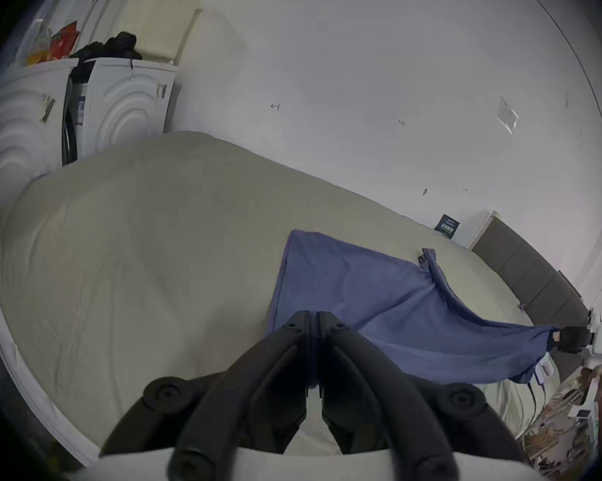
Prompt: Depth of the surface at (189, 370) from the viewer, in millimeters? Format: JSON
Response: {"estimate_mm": 188}

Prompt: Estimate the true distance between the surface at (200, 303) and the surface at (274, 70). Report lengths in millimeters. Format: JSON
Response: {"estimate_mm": 1074}

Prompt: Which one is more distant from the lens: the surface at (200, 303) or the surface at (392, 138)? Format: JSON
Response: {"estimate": "surface at (392, 138)"}

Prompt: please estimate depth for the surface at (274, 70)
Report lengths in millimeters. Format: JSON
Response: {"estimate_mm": 787}

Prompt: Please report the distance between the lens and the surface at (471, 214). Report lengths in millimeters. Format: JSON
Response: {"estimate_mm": 1060}

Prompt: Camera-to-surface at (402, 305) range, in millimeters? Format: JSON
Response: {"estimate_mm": 394}

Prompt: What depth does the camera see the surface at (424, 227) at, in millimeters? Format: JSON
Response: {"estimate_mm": 1028}

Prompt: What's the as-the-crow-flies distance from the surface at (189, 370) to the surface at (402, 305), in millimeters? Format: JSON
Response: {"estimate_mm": 408}

